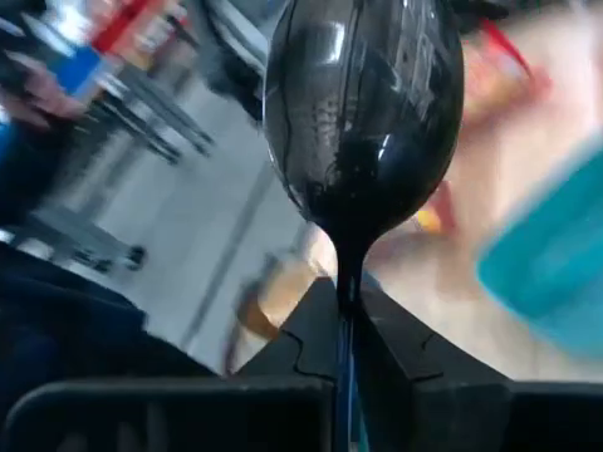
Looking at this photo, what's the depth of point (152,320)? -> 235.7 cm
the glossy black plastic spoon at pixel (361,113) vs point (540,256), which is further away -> point (540,256)
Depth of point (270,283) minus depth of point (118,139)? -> -298.8 cm
